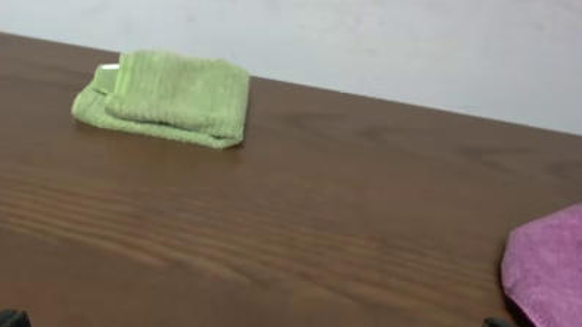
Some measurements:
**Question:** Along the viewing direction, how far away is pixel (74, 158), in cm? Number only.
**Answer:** 40.9

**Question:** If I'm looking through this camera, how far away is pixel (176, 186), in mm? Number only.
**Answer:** 401

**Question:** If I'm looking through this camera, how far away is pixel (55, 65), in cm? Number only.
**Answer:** 56.1

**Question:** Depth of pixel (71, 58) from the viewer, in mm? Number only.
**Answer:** 585

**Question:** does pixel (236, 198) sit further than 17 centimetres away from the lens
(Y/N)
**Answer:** Y

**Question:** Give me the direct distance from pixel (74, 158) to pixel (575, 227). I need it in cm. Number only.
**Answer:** 42.1

